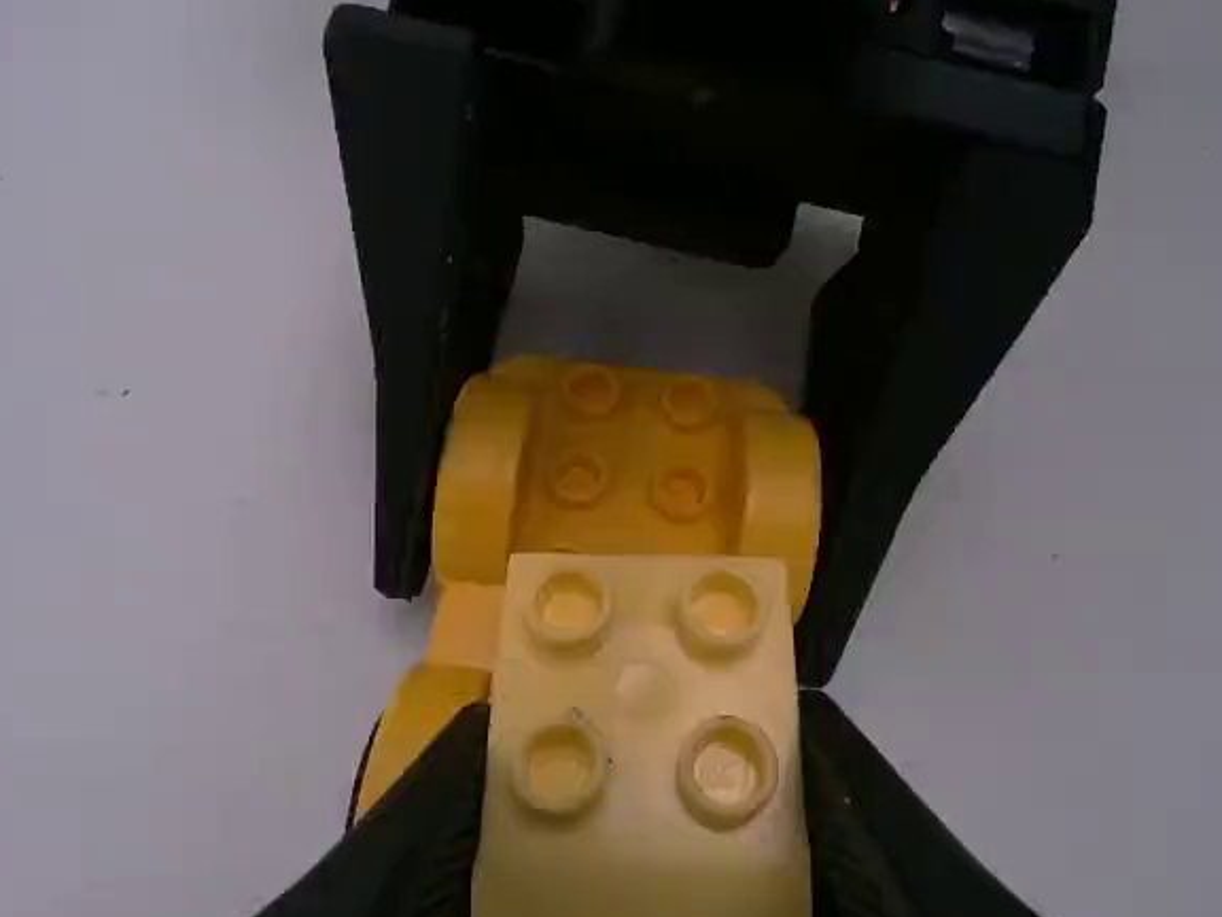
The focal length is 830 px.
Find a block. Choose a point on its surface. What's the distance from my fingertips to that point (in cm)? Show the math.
Where the fingertips would meet: pixel (646, 744), depth ≈ 9.5 cm
Block: pixel (646, 775), depth ≈ 8.1 cm
Ahead = object depth - fingertip depth = 8.1 - 9.5 = -1.4 cm
Right of the fingertips ≈ 0.0 cm
Down from the fingertips ≈ -0.2 cm
Total distance = sqrt(ahead^2 + right^2 + down^2) = sqrt((-1.4)^2 + 0.0^2 + (-0.2)^2) = 1.4 cm
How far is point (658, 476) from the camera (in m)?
0.12
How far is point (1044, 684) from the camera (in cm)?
14.2
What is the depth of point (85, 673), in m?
0.13
